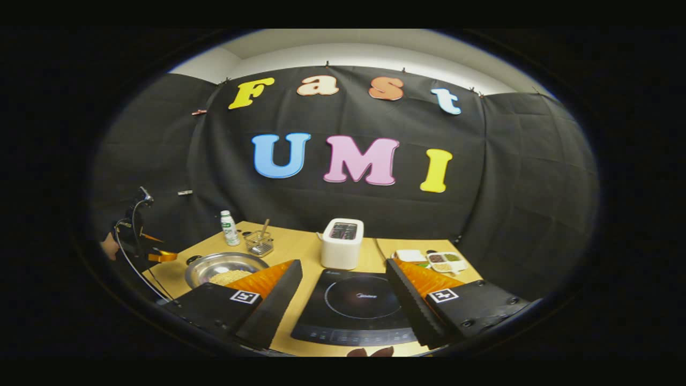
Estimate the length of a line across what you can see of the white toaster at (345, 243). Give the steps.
Real size ≈ 11.4 cm
Edge pixels: (323, 241), (360, 245)
Apparent size = sqrt((360 - 323)^2 + (245 - 241)^2) = 37 px
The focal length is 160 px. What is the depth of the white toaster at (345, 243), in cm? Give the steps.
Distance = focal length * real size / apparent size = 160 * 11.4 / 37 = 49.3 cm
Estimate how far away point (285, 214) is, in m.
0.897
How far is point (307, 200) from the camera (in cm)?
85.5
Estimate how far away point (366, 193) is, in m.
0.815
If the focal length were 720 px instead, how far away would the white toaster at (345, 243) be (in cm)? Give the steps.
Distance = focal length * real size / apparent size = 720 * 11.4 / 37 = 221.8 cm
